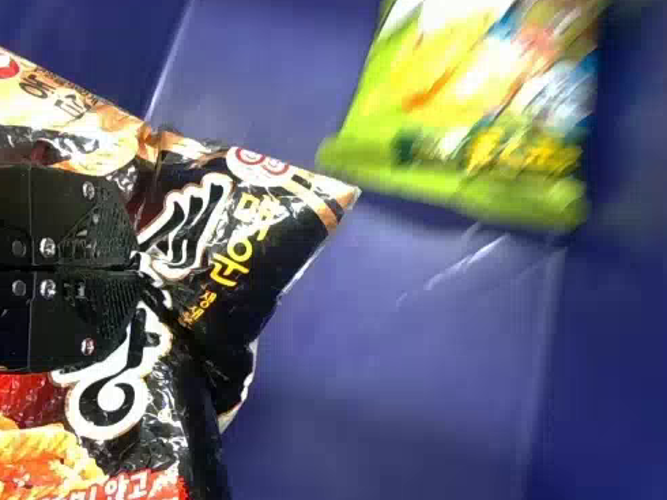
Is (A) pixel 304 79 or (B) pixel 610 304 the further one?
(A) pixel 304 79

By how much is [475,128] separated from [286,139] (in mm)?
125

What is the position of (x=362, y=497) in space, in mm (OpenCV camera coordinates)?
(17, 141, 300)

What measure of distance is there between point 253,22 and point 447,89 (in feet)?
0.521

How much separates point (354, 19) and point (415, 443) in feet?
0.971

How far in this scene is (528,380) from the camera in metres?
0.322

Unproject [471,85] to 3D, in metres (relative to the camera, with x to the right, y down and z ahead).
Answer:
(0.083, -0.100, 0.328)

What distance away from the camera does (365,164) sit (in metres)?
0.336

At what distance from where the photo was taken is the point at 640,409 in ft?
0.756

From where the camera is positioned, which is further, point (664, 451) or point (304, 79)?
point (304, 79)

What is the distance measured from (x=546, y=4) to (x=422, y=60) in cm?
8.7

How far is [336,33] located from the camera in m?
0.392

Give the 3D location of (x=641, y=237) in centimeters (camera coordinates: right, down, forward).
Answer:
(14.9, -0.6, 26.1)

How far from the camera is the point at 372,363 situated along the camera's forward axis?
0.324 metres

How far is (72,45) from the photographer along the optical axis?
0.298m

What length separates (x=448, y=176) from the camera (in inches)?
12.93

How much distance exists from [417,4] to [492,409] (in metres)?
0.264

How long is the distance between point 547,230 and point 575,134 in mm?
63

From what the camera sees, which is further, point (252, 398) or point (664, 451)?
point (252, 398)

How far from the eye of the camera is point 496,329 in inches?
13.06

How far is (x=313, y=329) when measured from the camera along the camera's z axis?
1.081ft
